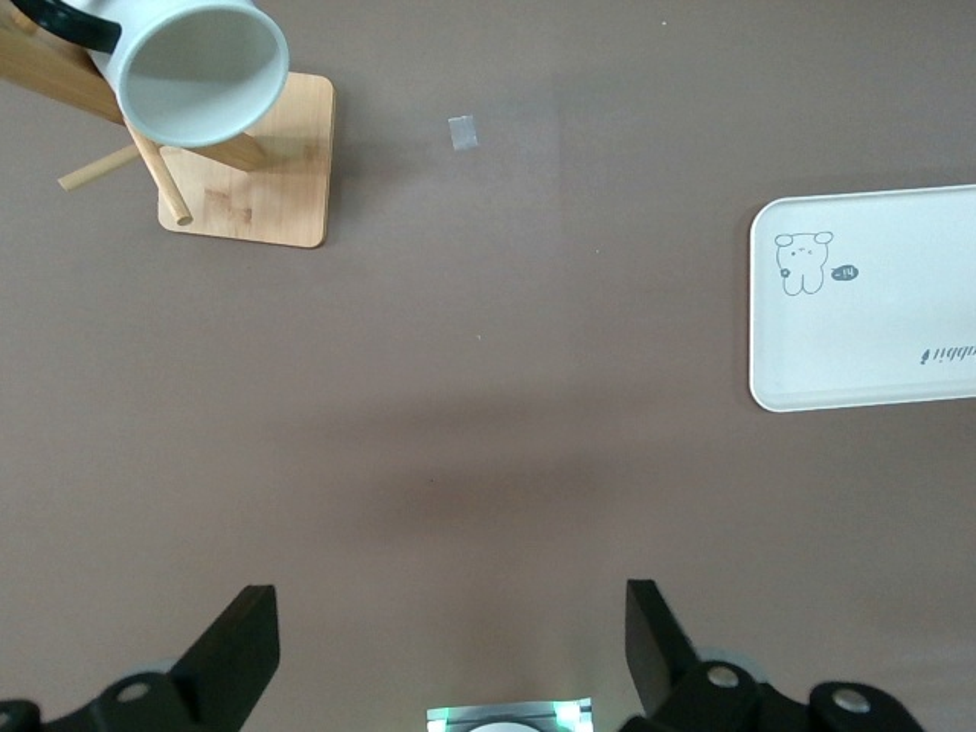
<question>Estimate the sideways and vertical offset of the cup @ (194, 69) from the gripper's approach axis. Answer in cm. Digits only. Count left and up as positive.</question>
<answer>[+16.8, +22.6]</answer>
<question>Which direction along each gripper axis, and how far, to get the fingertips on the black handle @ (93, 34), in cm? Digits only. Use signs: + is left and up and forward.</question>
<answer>[+17.7, +21.0, +12.9]</answer>
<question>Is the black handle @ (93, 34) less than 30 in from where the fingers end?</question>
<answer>yes</answer>
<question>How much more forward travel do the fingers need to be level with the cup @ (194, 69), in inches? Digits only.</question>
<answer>8.1</answer>
